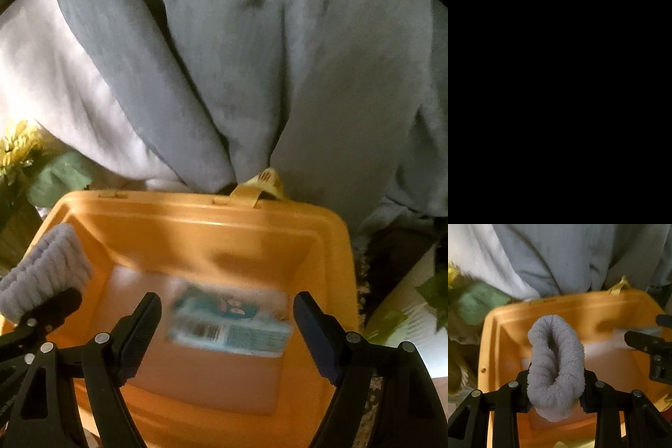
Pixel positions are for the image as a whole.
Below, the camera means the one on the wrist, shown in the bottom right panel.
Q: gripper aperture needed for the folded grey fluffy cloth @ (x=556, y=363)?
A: 38 millimeters
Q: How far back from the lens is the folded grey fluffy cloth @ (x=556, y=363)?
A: 93 millimeters
